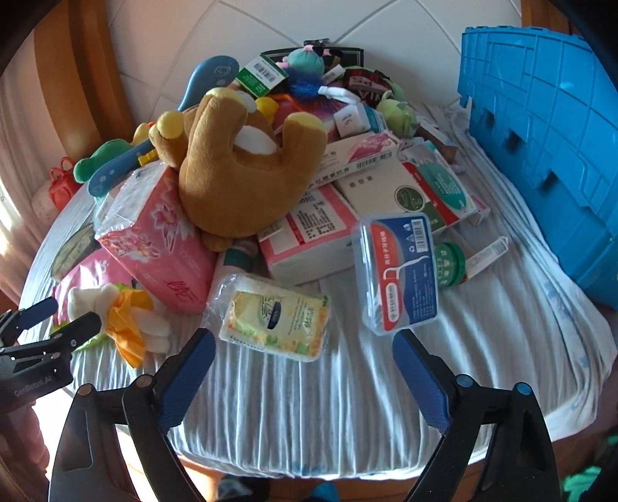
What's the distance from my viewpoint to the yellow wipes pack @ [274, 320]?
The depth of the yellow wipes pack @ [274, 320] is 6.4 inches.
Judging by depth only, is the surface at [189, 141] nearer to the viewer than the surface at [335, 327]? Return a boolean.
True
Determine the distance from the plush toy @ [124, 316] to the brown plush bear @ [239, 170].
The segment joining the plush toy @ [124, 316] and the brown plush bear @ [239, 170] has a length of 5.5 inches.
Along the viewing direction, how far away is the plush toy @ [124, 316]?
The distance between the lens and the plush toy @ [124, 316] is 5.5 inches.
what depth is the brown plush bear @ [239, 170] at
The photo places the brown plush bear @ [239, 170] at a depth of 5.4 inches.
